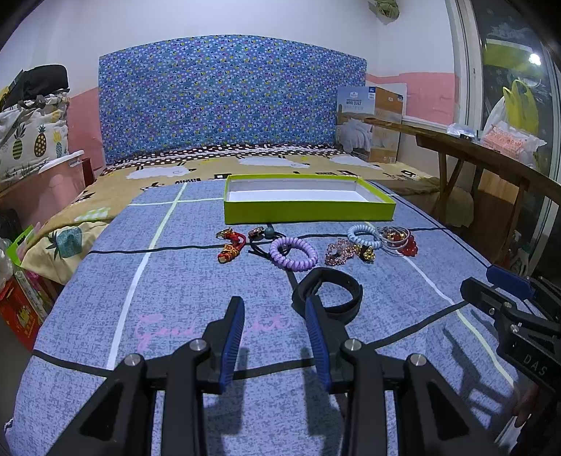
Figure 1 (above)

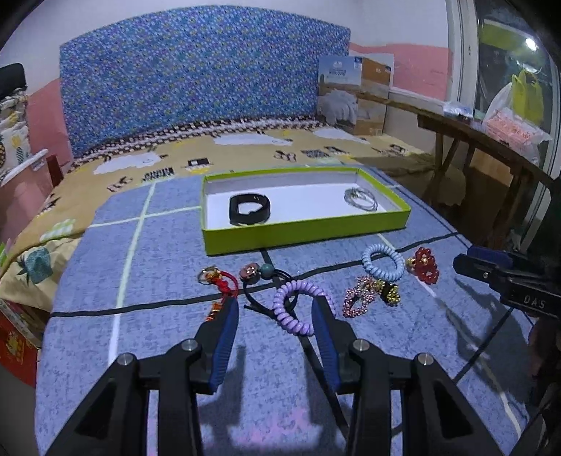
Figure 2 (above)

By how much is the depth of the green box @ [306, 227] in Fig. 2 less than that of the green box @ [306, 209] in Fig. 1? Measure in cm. 7.4
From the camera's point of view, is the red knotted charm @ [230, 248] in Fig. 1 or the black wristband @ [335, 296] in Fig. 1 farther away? red knotted charm
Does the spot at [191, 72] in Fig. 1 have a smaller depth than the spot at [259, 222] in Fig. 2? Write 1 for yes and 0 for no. 0
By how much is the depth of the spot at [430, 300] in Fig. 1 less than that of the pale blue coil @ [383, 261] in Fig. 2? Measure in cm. 5.5
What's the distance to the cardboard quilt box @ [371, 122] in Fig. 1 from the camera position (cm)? 66.7
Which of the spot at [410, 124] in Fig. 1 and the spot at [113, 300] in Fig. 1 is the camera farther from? spot at [410, 124] in Fig. 1
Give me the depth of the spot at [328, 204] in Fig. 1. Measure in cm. 31.7
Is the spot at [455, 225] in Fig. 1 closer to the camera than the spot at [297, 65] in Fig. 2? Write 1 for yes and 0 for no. 1
